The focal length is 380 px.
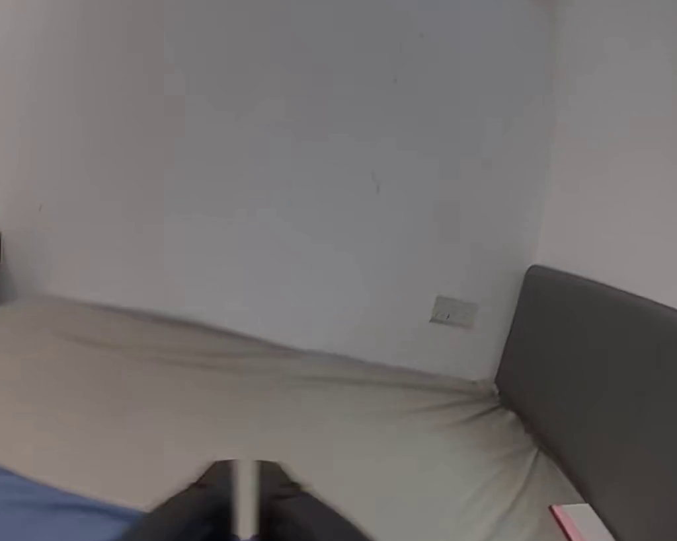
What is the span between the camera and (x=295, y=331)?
1.390 metres

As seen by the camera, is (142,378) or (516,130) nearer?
(142,378)

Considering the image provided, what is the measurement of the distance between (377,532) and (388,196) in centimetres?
106.4

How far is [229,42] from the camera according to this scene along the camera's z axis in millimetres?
1220

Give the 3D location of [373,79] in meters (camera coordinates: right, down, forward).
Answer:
(0.157, -0.694, 1.278)

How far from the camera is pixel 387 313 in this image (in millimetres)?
1401

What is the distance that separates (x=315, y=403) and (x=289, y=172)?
79.2 cm

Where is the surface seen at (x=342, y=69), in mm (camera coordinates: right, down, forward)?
(45, -735, 1266)

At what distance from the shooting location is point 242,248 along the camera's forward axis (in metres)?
1.335

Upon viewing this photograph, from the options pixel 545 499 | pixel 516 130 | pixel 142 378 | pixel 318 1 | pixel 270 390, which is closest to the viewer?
pixel 545 499

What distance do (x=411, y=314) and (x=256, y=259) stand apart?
0.612 meters

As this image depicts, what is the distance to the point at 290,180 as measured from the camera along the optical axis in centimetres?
131.1

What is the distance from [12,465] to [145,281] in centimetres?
97.0

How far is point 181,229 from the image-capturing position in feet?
4.298

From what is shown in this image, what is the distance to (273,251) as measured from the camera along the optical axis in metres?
1.343

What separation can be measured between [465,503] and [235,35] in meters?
1.618

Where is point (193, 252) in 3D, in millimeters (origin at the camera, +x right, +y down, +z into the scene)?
(-537, -73, 1325)

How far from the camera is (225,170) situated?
1.292 metres

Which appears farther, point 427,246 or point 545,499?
point 427,246

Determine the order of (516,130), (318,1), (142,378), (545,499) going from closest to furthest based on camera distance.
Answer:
(545,499)
(142,378)
(318,1)
(516,130)

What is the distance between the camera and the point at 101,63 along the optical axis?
118.5 centimetres

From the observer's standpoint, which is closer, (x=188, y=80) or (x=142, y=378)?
(x=142, y=378)

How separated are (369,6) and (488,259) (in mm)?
1050
